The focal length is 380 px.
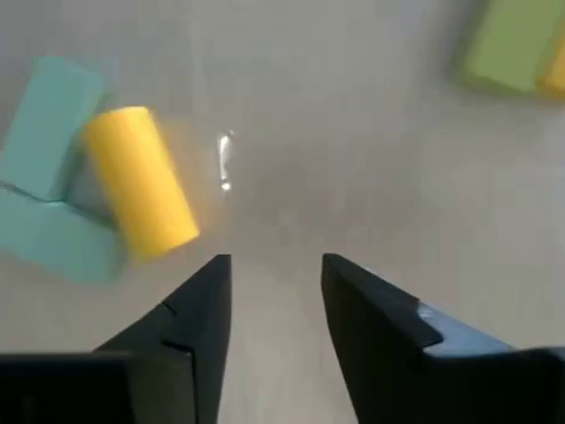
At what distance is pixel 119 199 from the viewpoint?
0.161 meters

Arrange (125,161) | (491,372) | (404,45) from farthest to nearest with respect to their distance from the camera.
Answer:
(404,45)
(125,161)
(491,372)

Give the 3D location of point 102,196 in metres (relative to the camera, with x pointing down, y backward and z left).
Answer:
(-0.008, -0.185, 0.090)

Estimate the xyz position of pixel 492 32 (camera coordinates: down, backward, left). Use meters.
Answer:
(-0.076, -0.169, -0.089)

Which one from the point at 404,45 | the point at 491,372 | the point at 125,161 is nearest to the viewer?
the point at 491,372

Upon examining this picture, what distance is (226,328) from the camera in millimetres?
91

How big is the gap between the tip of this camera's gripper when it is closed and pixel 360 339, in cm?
3.3

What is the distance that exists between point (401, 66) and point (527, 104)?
0.200 feet

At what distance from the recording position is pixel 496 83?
0.173 meters

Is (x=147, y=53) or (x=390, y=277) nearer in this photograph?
(x=147, y=53)

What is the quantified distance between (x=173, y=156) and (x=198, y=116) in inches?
0.90

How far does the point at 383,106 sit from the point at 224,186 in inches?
3.33

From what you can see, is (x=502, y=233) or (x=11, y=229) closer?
(x=11, y=229)

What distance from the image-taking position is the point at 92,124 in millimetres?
160

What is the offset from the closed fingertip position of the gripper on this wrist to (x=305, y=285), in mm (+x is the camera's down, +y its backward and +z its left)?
(19, -86, -10)

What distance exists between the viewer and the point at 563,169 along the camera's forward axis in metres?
0.191

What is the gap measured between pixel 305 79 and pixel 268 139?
0.033 m

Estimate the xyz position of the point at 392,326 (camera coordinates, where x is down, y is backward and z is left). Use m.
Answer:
(0.020, -0.068, -0.019)

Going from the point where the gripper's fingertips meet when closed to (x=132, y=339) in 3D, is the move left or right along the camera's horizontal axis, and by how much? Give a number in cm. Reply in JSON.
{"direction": "left", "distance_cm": 2.5}

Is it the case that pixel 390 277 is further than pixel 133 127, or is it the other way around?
pixel 390 277

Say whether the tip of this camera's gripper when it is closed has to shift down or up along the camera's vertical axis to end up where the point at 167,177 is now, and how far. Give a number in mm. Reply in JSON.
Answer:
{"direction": "up", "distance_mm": 33}

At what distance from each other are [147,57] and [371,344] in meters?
0.163

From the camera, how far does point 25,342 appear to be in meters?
0.198

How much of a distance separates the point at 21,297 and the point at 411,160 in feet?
0.699

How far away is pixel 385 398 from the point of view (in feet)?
0.236

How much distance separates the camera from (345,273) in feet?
0.301

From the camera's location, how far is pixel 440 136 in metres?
0.187
